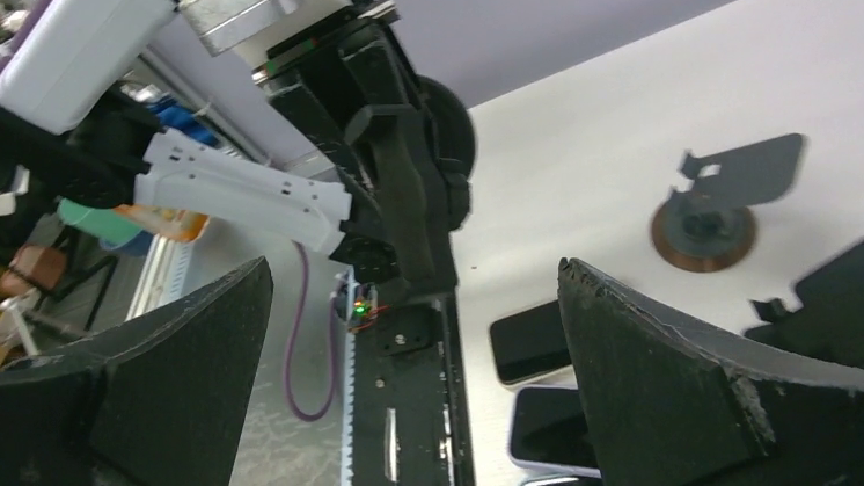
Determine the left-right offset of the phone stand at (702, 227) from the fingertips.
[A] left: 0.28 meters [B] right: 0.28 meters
[B]
